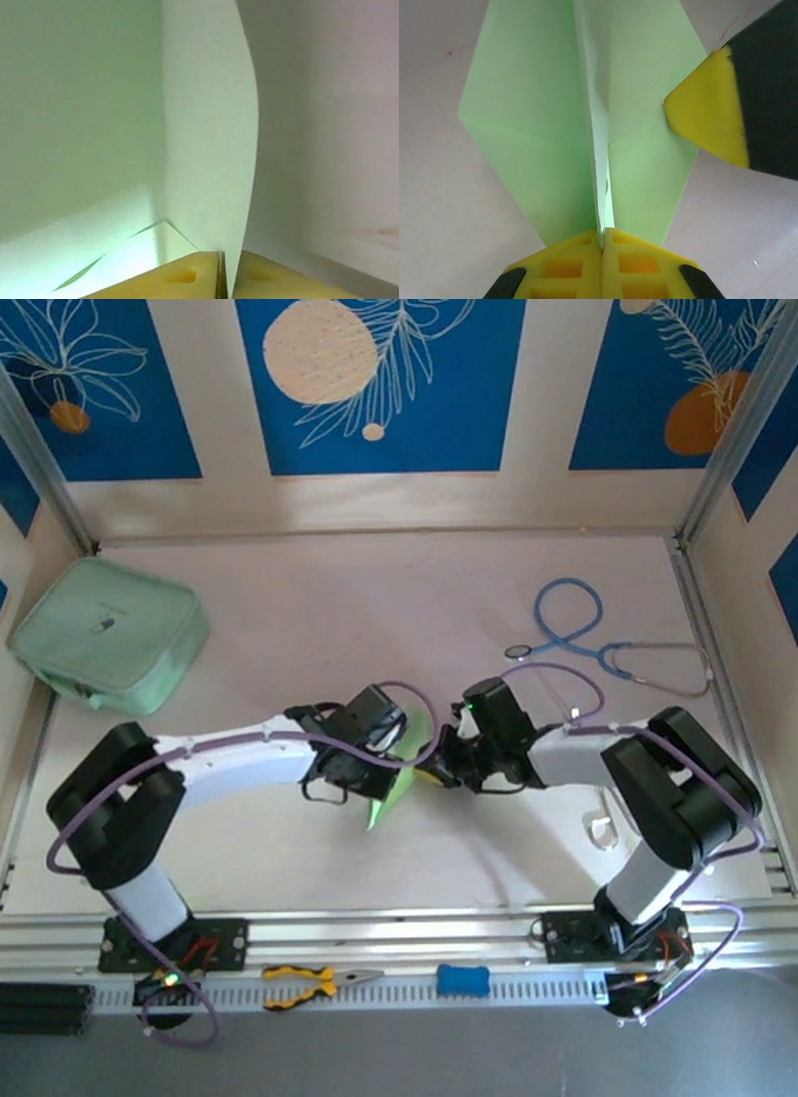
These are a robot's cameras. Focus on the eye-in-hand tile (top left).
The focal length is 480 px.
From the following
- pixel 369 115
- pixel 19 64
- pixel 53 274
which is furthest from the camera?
pixel 53 274

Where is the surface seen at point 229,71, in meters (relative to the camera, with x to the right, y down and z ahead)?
(0.006, -0.015, 0.089)

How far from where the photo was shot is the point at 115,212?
128 mm

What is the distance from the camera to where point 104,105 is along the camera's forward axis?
0.373ft

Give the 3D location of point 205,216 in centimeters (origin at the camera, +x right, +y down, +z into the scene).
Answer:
(0.2, 1.6, 11.6)

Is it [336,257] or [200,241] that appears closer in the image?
[336,257]

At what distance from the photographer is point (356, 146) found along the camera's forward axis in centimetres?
7.6

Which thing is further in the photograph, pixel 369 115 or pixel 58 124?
pixel 58 124

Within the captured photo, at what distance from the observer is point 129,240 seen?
134 millimetres

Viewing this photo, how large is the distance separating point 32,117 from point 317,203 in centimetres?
6.8

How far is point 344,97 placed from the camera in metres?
0.073

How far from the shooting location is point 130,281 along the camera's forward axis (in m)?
0.080

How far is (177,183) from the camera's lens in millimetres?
124

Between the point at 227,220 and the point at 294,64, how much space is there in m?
0.043

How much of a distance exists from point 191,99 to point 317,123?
1.30 inches

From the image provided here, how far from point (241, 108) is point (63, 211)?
59 mm

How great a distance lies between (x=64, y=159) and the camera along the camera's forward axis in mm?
118

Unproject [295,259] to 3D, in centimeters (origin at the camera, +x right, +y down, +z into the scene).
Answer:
(2.0, 2.3, 10.1)

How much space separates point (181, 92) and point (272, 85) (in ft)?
0.090

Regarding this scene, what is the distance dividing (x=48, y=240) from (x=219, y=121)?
59 mm

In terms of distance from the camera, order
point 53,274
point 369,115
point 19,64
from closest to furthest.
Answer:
point 369,115, point 19,64, point 53,274

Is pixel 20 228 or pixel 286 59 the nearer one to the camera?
pixel 286 59

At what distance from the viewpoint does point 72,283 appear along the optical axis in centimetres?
13.2
